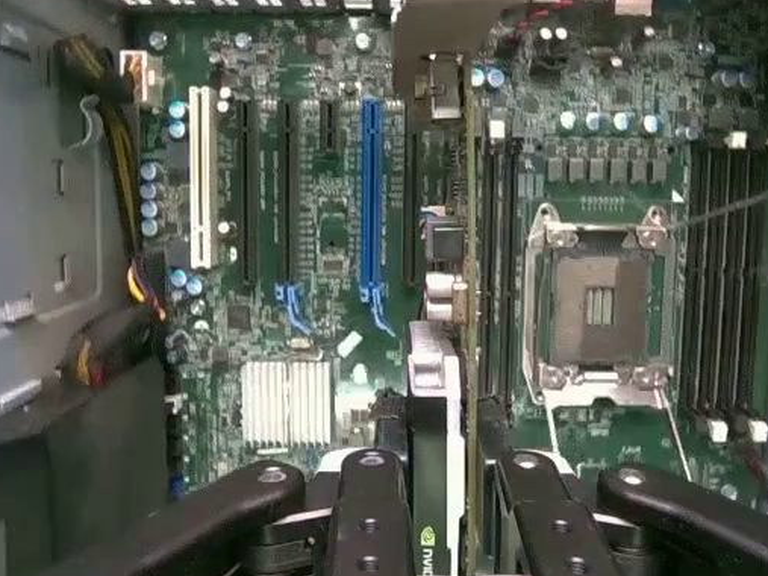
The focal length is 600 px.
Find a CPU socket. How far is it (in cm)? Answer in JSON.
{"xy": [596, 326], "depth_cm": 30.5}
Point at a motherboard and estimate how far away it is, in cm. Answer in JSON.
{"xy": [303, 211], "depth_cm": 30.0}
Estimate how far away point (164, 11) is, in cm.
28.9
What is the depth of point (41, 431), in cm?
19.5
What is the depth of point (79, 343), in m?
0.237
